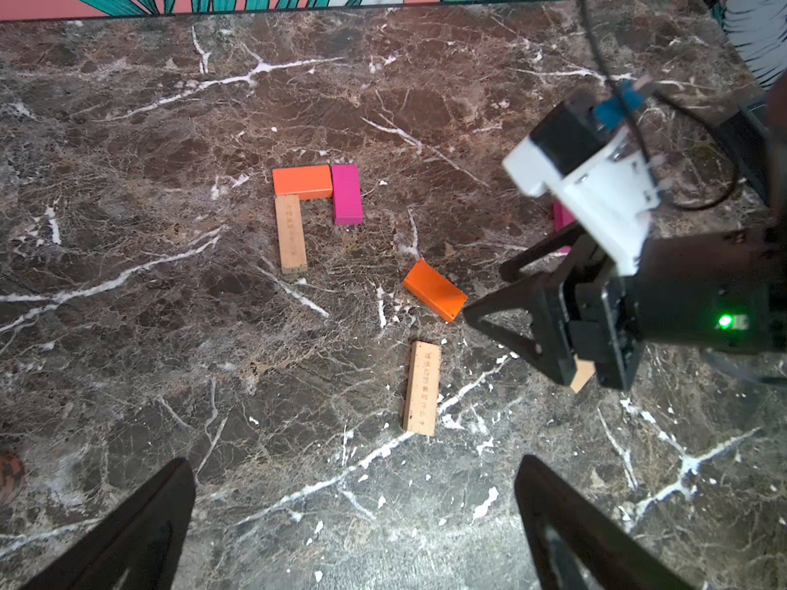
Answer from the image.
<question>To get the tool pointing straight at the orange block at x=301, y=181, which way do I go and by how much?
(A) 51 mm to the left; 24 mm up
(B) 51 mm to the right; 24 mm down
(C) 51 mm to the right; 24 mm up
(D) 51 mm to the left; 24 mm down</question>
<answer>(A)</answer>
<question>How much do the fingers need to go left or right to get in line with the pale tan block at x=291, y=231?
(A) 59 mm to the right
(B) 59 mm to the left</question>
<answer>(B)</answer>
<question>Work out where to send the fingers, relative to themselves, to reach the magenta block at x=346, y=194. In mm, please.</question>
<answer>6 mm to the left; 12 mm up; 287 mm forward</answer>
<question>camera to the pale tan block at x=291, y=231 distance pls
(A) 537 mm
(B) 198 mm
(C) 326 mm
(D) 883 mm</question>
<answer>(C)</answer>
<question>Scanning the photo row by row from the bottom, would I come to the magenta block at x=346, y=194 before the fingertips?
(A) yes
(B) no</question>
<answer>(B)</answer>
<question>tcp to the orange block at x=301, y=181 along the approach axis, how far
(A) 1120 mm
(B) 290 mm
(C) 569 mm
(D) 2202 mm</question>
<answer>(B)</answer>
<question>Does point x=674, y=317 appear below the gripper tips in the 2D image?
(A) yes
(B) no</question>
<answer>(B)</answer>
